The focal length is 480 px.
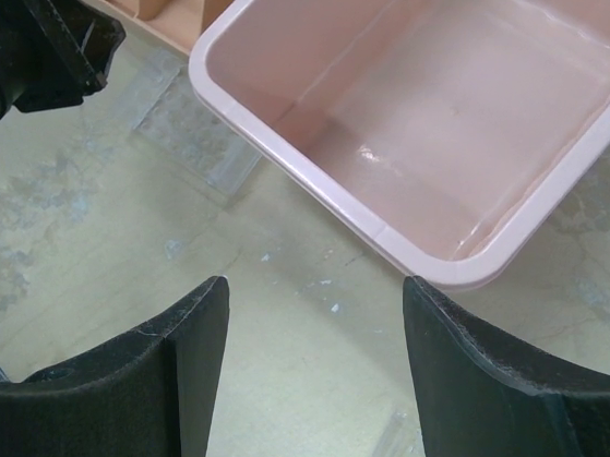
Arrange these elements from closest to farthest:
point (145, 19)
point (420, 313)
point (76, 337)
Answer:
point (420, 313) < point (76, 337) < point (145, 19)

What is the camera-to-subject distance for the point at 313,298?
0.373 m

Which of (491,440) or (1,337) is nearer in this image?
(491,440)

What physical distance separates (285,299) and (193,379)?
0.894ft

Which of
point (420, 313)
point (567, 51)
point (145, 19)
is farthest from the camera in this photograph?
point (145, 19)

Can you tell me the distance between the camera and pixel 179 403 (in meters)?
0.097

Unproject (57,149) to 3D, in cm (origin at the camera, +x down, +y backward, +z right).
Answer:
(-7.7, -47.1, -24.2)

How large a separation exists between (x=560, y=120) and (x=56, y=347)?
45.8cm

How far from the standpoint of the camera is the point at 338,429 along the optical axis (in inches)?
13.48

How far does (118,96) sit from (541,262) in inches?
16.18

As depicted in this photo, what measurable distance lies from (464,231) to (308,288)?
12.8 centimetres

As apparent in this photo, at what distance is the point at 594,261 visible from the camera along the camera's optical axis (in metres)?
0.334

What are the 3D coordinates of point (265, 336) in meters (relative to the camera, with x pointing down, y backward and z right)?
(0.085, -0.374, -0.031)

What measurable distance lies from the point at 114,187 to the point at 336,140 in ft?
0.692

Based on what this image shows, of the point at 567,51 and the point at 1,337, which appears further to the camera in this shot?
the point at 1,337

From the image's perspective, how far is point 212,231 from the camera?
409mm

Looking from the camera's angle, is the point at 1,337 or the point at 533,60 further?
the point at 1,337

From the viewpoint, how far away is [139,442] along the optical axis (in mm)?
75

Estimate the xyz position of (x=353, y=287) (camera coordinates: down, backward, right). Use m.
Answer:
(0.046, -0.369, 0.038)

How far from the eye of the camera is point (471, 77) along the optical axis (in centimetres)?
38.9

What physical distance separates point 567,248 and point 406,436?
181mm

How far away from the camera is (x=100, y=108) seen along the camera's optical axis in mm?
472

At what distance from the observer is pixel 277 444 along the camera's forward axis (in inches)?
13.75
